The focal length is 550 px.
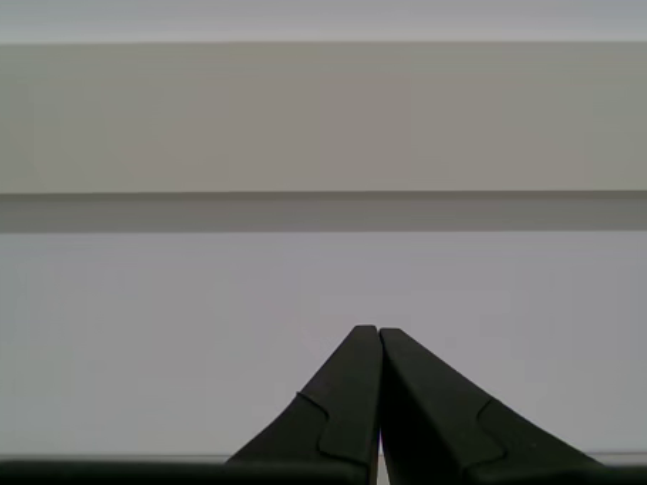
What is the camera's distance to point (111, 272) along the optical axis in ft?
1.75

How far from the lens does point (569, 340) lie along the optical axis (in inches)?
21.68

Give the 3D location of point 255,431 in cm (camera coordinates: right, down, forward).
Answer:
(-7.2, 20.1, 58.1)

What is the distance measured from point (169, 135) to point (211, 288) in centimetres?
16.4

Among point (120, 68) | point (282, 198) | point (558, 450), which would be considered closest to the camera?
point (558, 450)

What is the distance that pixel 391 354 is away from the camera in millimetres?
89

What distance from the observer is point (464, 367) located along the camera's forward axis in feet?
1.83

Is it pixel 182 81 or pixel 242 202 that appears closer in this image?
pixel 182 81

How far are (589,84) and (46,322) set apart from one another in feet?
1.77

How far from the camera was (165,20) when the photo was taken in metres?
0.41

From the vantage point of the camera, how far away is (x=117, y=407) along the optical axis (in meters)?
0.57

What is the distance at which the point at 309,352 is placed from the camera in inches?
21.83

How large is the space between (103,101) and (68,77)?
0.03 m

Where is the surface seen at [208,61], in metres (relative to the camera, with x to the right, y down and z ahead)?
(-0.087, -0.136, 0.417)

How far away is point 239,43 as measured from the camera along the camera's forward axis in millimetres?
413

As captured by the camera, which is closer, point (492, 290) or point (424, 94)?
point (424, 94)

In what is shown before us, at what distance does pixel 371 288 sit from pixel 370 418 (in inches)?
18.55

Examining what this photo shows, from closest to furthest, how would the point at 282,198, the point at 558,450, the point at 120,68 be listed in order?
the point at 558,450 < the point at 120,68 < the point at 282,198

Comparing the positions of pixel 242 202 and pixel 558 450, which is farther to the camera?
pixel 242 202

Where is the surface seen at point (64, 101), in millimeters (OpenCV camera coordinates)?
(-199, -108, 424)

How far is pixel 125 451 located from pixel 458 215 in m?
0.43

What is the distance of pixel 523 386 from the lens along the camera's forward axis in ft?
1.85

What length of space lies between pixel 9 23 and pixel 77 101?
7.4 centimetres
